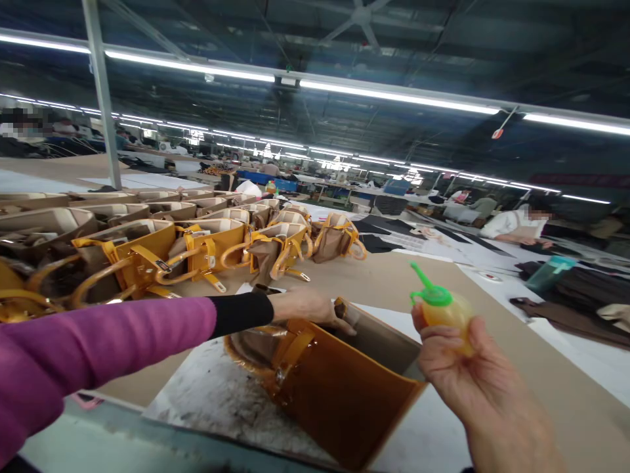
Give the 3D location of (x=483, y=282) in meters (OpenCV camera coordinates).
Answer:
(0.746, 0.270, 0.979)

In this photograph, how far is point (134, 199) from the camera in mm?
644

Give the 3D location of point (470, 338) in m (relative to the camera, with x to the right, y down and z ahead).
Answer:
(0.154, 0.135, 0.223)

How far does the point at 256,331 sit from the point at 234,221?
423 millimetres

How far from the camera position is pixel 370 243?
1.12m

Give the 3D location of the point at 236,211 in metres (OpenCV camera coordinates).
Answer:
(-0.293, -0.124, 0.729)

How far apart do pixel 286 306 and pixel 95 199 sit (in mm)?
781

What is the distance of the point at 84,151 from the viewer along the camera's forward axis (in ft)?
6.04

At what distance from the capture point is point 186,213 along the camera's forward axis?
647mm

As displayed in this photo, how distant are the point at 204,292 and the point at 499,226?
2.82 meters

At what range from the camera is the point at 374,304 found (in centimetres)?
53.7

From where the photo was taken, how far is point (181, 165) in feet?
15.13

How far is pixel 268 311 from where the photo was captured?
0.23 m

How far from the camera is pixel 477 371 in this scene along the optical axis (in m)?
0.21

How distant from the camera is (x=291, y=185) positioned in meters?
4.10
